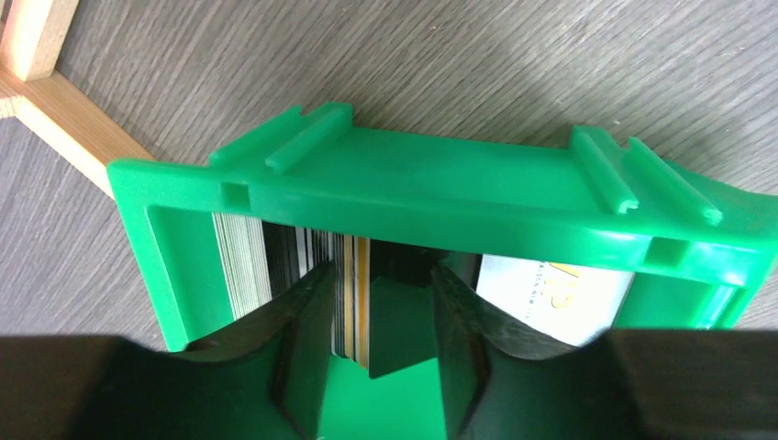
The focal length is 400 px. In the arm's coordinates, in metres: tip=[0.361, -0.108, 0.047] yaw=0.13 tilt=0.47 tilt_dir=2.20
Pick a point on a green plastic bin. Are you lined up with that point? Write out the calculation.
Green plastic bin: pixel (698, 242)
Where the gripper would land: (384, 264)
Offset right in the image ≈ 0.075 m
Offset up in the image ≈ 0.047 m
Image right, in the arm's axes = (cos(yaw), sin(yaw)) = (cos(0.13), sin(0.13)) = (0.992, 0.130)
Image up, in the arm's axes = (-sin(yaw), cos(yaw)) = (-0.130, 0.992)
Move = offset right * image right + offset up * image up = 0.075 * (0.992, 0.130) + 0.047 * (-0.130, 0.992) = (0.068, 0.056) m
Target = tip + move = (0.361, -0.108) + (0.068, 0.056) = (0.429, -0.052) m
Length of the move = sqrt(0.068^2 + 0.056^2) = 0.088 m
Lined up (within 0.02 m)? 0.088 >= 0.02, so no
